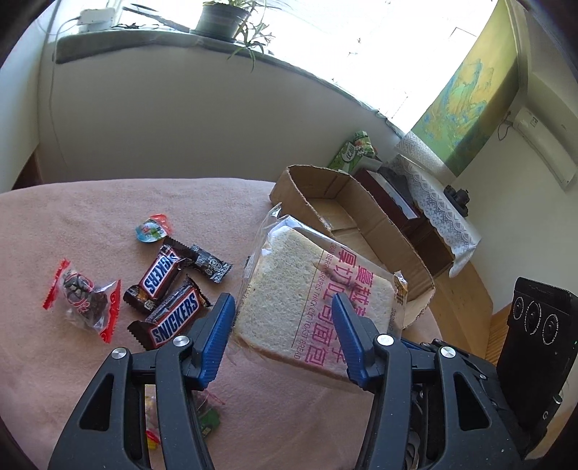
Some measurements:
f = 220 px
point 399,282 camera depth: 0.138 meters
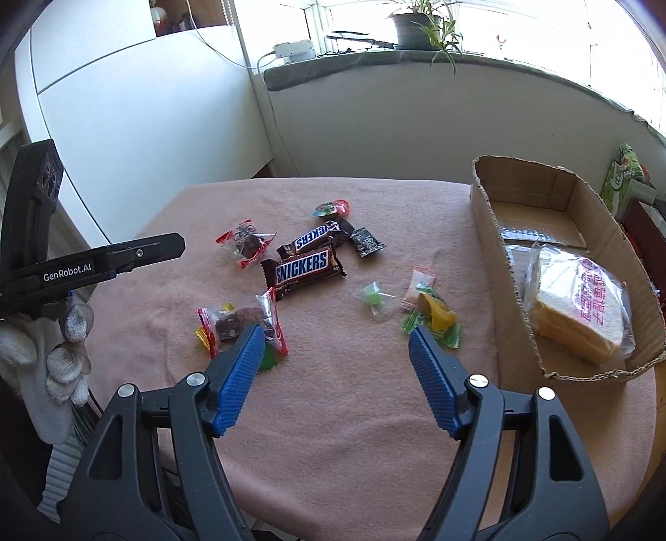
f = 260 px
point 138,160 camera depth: 0.389 meters
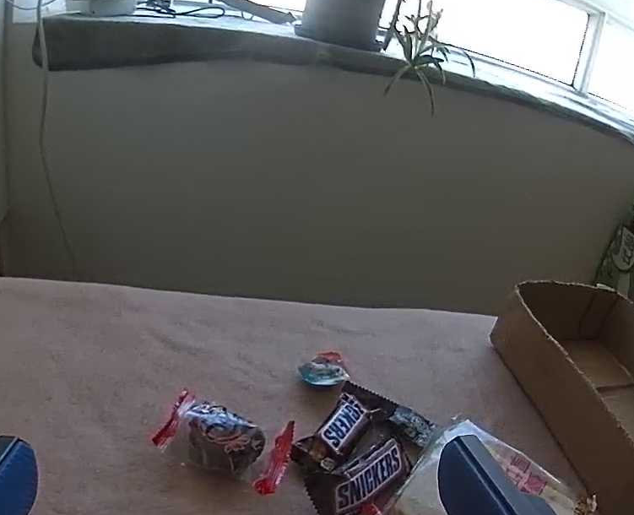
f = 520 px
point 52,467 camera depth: 0.254 meters
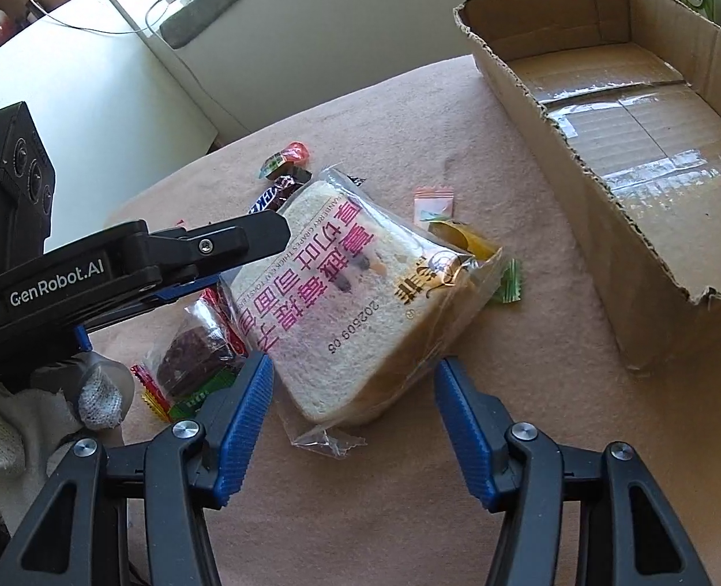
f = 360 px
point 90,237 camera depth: 0.078 meters
